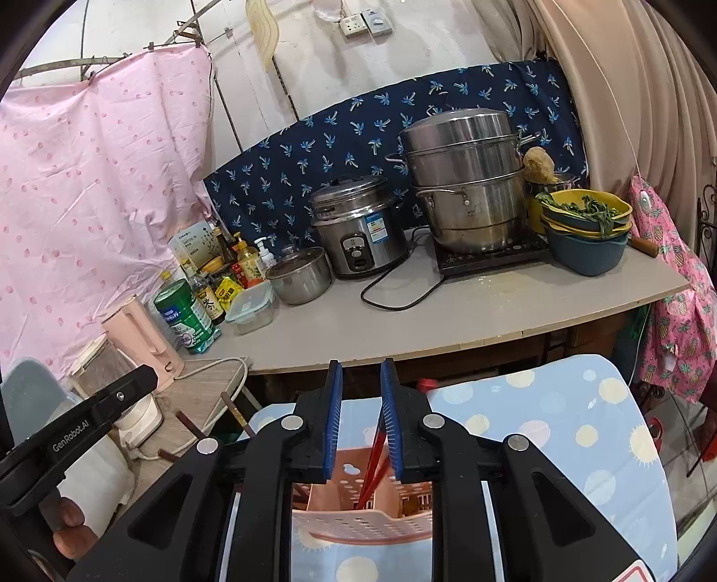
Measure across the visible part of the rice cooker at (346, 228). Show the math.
Real size ~ 22.0 cm
Endpoints: (319, 235), (397, 217)
Size in pixels = sqrt((397 - 319)**2 + (235 - 217)**2) = 80 px
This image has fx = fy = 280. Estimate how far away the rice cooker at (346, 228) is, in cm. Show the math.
Depth = focal length * real size / size in pixels = 280 * 22.0 / 80 = 77.0 cm
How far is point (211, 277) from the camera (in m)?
0.869
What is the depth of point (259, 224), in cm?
107.4
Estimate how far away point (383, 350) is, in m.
0.500
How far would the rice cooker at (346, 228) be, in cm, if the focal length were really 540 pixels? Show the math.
Depth = focal length * real size / size in pixels = 540 * 22.0 / 80 = 148.5 cm
